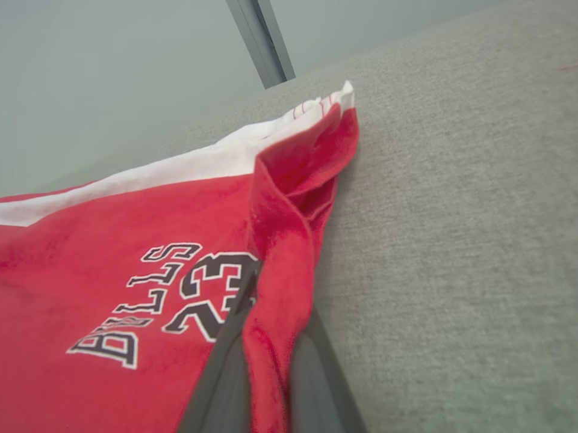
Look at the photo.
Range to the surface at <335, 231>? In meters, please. 0.118 meters.
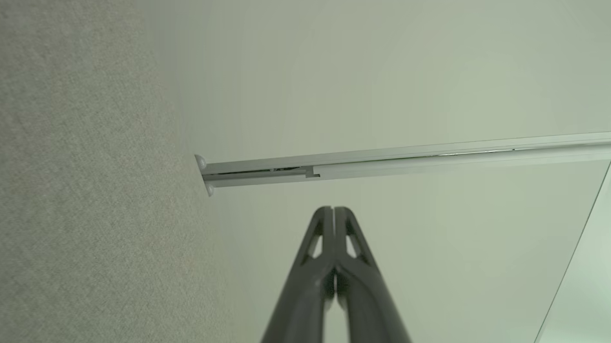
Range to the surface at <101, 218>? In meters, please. 0.222 meters.
